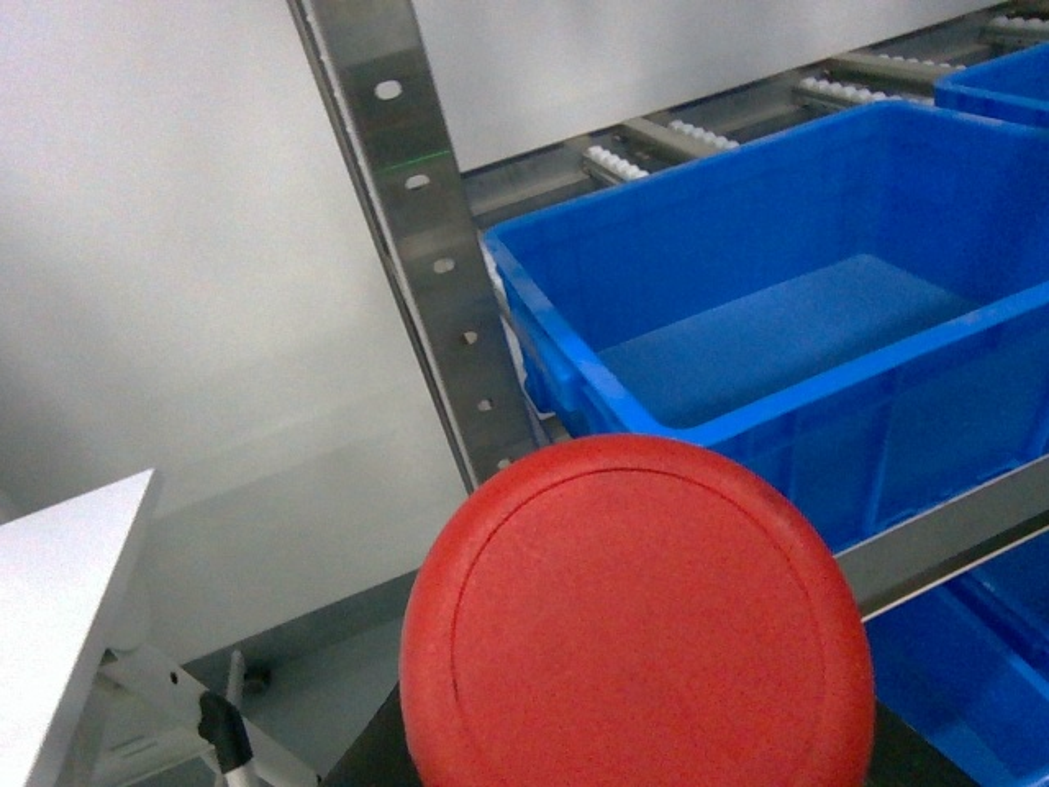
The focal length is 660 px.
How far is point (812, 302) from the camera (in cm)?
65.9
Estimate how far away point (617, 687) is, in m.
0.065
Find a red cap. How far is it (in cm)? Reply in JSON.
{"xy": [631, 615], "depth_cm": 6.7}
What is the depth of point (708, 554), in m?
0.068
